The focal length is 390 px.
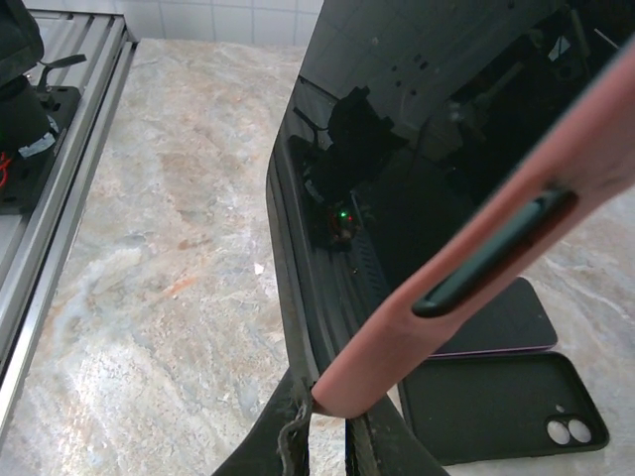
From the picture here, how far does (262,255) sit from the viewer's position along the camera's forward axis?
356 mm

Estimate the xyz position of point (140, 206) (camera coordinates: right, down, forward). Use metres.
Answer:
(-0.175, -0.031, 0.374)

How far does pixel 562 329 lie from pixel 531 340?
0.150 feet

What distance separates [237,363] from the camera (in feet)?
0.958

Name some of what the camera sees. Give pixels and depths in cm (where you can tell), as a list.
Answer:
- flat dark purple-edged phone [496, 322]: 33.0 cm
- screen [417, 119]

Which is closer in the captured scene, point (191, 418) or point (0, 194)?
point (191, 418)

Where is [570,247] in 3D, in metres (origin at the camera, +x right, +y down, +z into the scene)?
(0.264, 0.009, 0.409)

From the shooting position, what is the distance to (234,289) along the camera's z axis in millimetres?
331

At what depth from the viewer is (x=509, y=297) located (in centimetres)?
34.8

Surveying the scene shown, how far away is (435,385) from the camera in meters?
0.295

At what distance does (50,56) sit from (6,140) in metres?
0.224

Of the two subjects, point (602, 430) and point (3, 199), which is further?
point (3, 199)

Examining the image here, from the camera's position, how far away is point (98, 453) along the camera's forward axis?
0.246 m

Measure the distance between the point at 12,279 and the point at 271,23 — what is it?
1.751 feet

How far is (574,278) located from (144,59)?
1.960ft

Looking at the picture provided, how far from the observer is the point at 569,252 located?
0.404m

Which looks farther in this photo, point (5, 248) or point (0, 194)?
point (0, 194)

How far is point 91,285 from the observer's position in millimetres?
317
